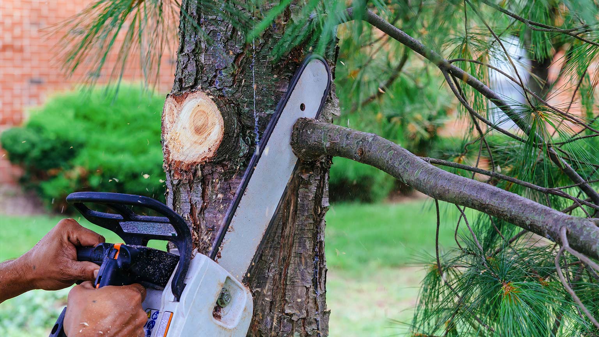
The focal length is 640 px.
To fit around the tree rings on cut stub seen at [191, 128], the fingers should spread 9.7 cm.
